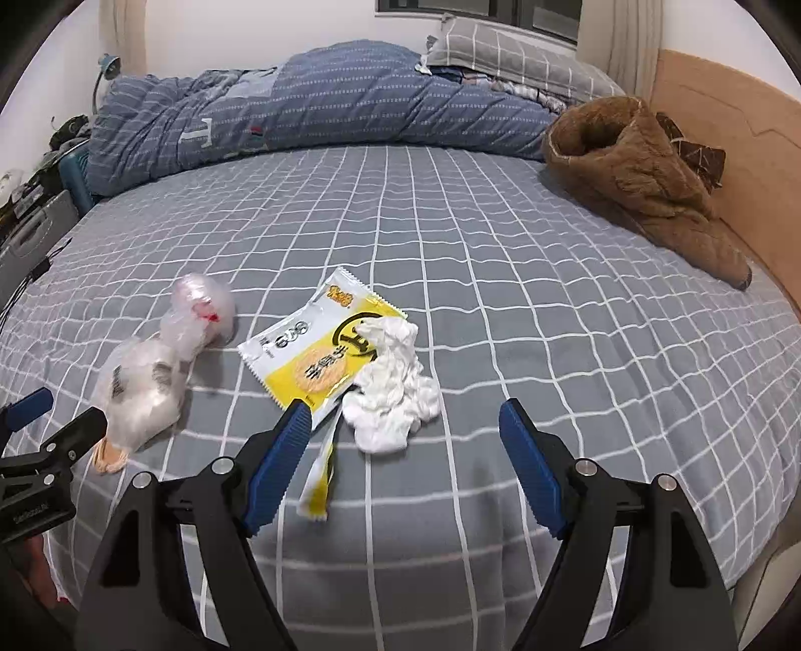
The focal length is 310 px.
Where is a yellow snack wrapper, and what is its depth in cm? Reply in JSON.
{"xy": [310, 355], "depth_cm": 20.9}
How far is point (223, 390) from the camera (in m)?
0.195
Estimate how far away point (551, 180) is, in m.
0.573
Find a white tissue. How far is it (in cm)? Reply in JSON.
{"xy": [396, 398], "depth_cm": 17.1}
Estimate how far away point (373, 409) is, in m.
0.167
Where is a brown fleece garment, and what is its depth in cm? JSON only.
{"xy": [607, 147], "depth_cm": 40.1}
